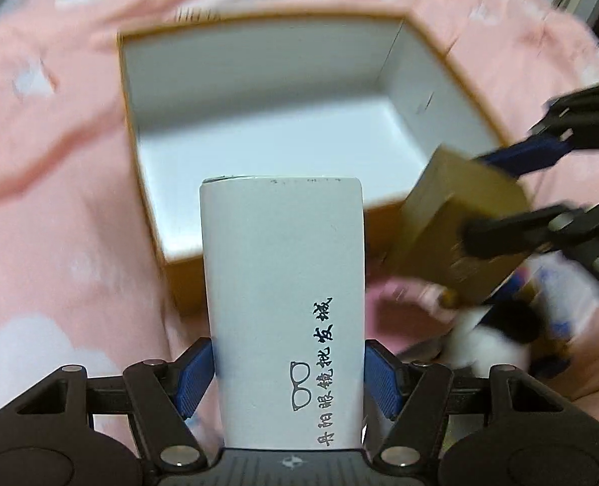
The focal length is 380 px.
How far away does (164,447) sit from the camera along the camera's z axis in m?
0.06

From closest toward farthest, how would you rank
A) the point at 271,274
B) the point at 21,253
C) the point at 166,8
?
1. the point at 271,274
2. the point at 21,253
3. the point at 166,8

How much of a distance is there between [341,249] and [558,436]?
0.09 metres

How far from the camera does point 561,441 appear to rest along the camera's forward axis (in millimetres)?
53

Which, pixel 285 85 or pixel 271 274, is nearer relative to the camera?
pixel 271 274

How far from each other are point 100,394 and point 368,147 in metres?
0.38

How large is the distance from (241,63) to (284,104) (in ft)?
0.28

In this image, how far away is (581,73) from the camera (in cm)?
47.8

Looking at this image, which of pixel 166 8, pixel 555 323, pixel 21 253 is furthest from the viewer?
pixel 166 8

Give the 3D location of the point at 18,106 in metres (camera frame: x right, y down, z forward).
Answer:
(-0.325, -0.163, 0.325)

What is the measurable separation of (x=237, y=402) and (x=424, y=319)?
0.20m

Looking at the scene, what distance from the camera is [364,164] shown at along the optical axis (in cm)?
39.5

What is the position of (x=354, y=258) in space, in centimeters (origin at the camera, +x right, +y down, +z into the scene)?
(1.8, 0.5, 12.3)

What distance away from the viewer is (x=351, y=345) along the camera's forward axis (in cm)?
12.4

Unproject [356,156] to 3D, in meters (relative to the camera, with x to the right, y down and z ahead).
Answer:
(0.061, -0.094, 0.397)

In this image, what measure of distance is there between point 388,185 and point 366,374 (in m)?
0.30

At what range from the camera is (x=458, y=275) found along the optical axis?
0.20 m

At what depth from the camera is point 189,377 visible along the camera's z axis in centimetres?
9.9

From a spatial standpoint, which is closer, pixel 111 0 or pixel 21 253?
pixel 21 253

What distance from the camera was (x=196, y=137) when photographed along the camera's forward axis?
0.35 metres

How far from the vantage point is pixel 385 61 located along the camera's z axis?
384mm

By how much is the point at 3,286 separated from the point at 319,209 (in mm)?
244

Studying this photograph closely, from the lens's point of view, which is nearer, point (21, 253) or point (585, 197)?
point (21, 253)
